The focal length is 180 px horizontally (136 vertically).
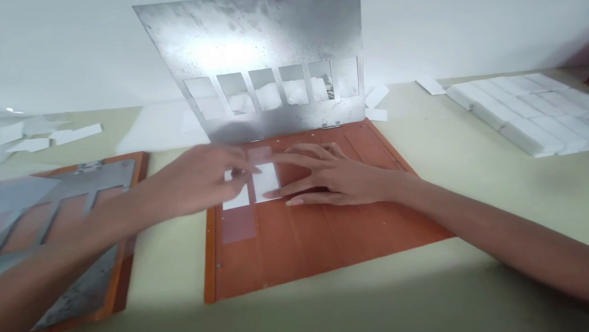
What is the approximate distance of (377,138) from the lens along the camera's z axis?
0.988 feet

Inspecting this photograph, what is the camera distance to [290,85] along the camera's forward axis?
1.055 ft

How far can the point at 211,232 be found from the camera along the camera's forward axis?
0.794 feet

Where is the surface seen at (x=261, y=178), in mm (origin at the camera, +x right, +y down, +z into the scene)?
(-50, 24, 278)

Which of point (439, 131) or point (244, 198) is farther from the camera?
point (439, 131)

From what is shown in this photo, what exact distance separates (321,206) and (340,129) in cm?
18.3

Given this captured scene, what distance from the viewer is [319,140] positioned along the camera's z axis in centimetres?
31.2

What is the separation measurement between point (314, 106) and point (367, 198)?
0.209 metres

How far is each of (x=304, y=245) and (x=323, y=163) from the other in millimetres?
131

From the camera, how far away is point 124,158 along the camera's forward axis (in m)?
0.323

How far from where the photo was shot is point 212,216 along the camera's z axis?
9.99 inches

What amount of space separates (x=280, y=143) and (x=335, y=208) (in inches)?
6.55

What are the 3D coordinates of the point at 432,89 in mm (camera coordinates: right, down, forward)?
(334, -241, 382)

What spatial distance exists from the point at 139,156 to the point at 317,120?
32.3 cm

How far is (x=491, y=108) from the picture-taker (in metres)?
0.302

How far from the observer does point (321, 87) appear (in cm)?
31.4

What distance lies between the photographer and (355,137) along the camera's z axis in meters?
0.309

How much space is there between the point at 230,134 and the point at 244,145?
33 millimetres

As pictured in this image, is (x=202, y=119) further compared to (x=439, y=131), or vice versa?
(x=439, y=131)

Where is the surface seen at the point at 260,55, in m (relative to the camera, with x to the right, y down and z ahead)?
(-0.048, -0.208, 0.231)
